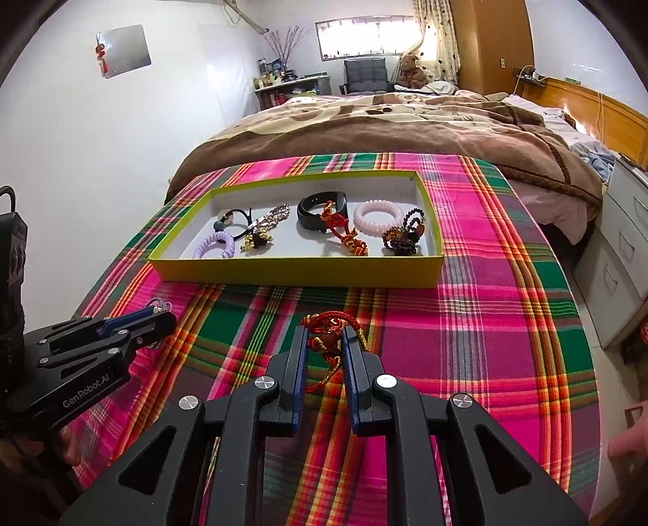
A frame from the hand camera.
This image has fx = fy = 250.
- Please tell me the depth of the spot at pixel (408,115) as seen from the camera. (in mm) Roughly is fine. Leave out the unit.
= 800
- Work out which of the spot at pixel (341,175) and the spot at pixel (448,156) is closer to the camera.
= spot at pixel (341,175)
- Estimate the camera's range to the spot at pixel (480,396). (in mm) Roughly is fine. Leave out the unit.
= 113
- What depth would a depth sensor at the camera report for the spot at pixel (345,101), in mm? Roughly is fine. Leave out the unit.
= 1140
